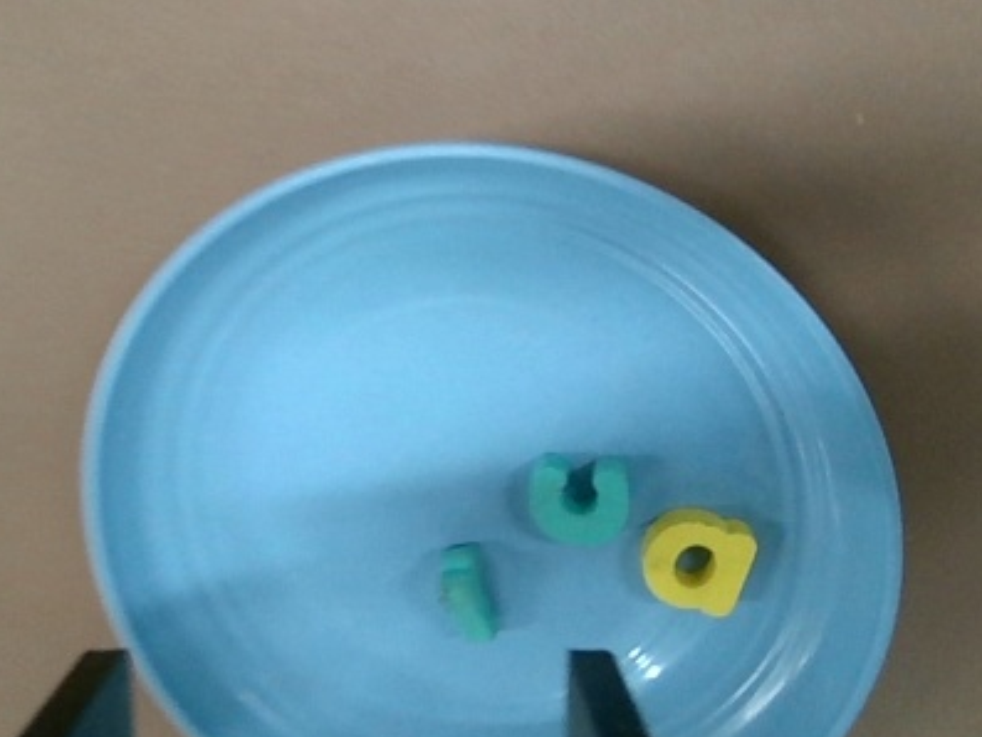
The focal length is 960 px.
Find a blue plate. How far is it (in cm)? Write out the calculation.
Location: (352, 364)
Opposite edges: (119, 637), (856, 376)
Size in pixels = √((856 − 119)² + (637 − 376)²) = 782 px
True size ≈ 19.5 cm
Distance = focal length × true size ÷ size in pixels = 960 × 19.5 ÷ 782 = 23.9 cm
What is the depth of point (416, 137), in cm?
22.9
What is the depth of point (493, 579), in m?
0.253
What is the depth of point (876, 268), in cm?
21.6
